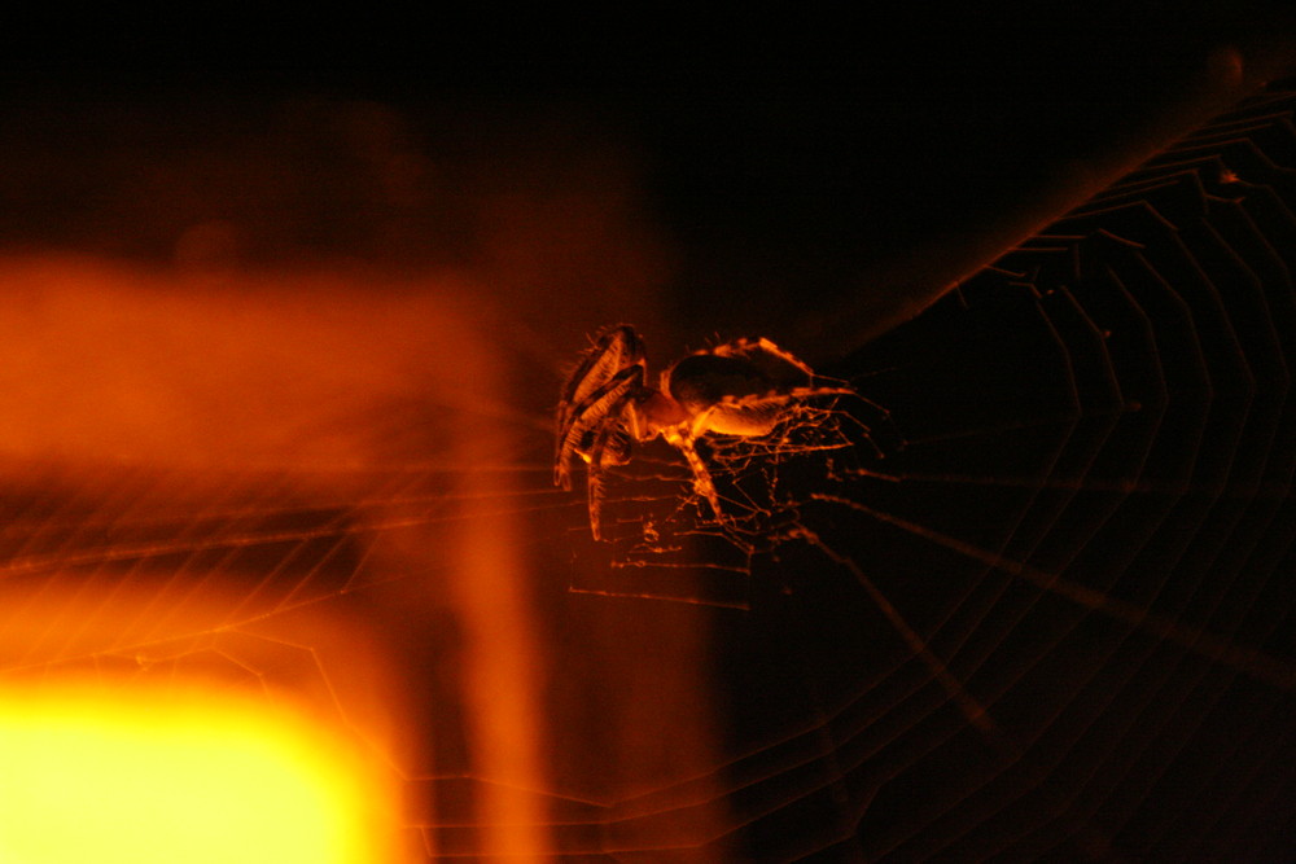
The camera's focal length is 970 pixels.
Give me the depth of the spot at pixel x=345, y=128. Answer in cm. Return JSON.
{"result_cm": 8.4}
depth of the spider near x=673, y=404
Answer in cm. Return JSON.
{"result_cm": 8.3}
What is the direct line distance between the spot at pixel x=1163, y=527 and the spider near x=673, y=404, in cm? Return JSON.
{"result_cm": 3.9}
